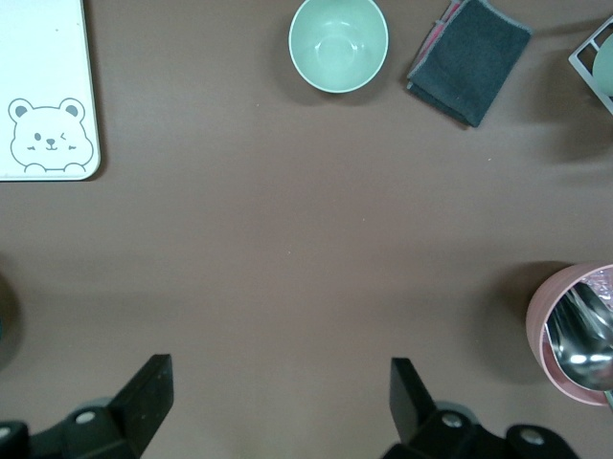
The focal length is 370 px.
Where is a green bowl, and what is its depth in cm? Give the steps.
Position in the image: (339, 38)
Edges: (289, 46), (387, 46)
Span in the image = 387 - 289 = 98 px
Physical span: about 11.9 cm
Depth = focal length * physical span / span in the image = 370 * 11.9 / 98 = 44.9 cm
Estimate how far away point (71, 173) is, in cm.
52.0
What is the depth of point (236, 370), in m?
0.579
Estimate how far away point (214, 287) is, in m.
0.554
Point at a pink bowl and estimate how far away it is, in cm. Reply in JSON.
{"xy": [556, 286], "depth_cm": 47.1}
